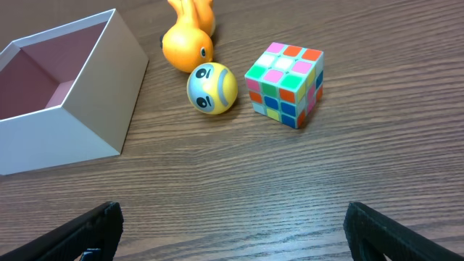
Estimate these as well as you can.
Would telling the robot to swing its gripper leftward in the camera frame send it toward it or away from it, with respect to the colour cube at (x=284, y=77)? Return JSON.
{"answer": "away from it"}
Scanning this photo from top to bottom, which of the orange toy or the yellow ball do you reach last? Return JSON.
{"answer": "the yellow ball"}
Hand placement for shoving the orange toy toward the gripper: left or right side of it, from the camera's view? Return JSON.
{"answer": "left"}
